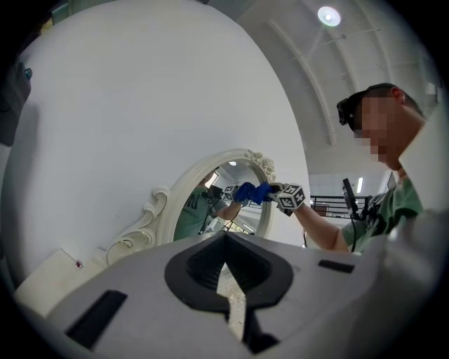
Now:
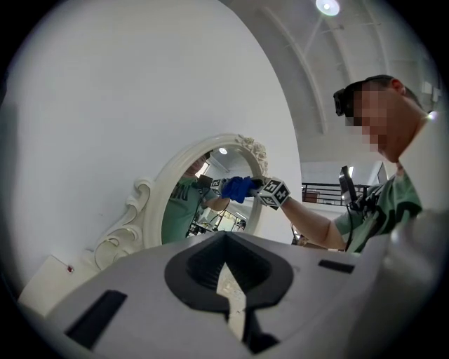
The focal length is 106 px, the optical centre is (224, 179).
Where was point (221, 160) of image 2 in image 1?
[230, 172]
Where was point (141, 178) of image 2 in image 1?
[158, 187]
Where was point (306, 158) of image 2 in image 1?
[315, 170]
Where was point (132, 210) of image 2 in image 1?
[148, 215]
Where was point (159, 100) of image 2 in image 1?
[177, 117]
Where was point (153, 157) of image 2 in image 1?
[171, 168]
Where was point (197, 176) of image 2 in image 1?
[207, 186]
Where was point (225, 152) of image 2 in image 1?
[234, 164]
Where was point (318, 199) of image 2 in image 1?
[327, 212]
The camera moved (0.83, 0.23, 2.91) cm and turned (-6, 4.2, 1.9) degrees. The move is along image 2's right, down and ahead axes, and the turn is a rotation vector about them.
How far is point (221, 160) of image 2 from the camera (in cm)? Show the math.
In image 1: (230, 172)
Lens distortion: small
Without the rotation = (230, 172) rotated by (6, -4.2, -1.9) degrees = (222, 161)
Shift in x = 222 - 221 = 1 px, too small to triangulate
Depth ≈ 44.0 cm
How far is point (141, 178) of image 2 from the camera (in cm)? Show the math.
In image 1: (158, 187)
Lens distortion: too large to triangulate
Depth ≈ 23.9 cm
